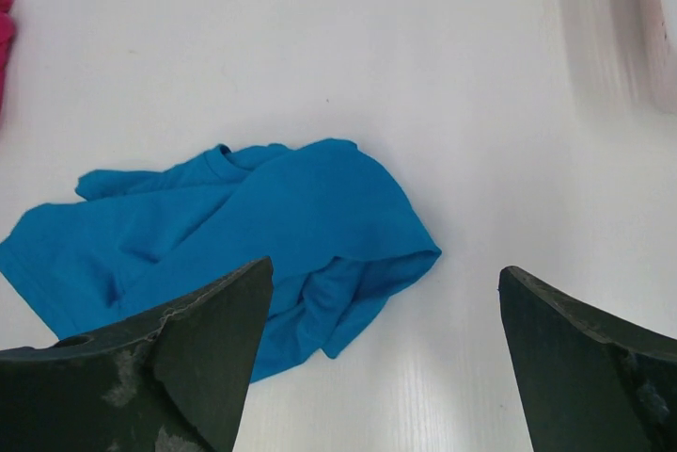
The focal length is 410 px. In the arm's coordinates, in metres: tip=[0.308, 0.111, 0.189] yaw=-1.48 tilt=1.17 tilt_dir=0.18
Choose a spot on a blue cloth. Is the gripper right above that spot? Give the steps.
Blue cloth: at (100, 258)
Spot straight below the gripper: (434, 310)
Offset right in the picture ~ -0.291 m
Offset up in the picture ~ 0.045 m
Picture right, in the arm's axes = (cos(yaw), sin(yaw)) = (cos(-1.48), sin(-1.48)) = (0.091, -0.996)
Picture up, in the arm's axes = (-sin(yaw), cos(yaw)) = (0.996, 0.091)
Move = offset right * picture right + offset up * picture up = -0.291 * (0.091, -0.996) + 0.045 * (0.996, 0.091) = (0.018, 0.294) m
Target = tip + move = (0.308, 0.111) + (0.018, 0.294) = (0.326, 0.405) m
Length of the move = sqrt(0.018**2 + 0.294**2) = 0.295 m
Lined up (within 0.02 m)? 0.295 >= 0.02, so no
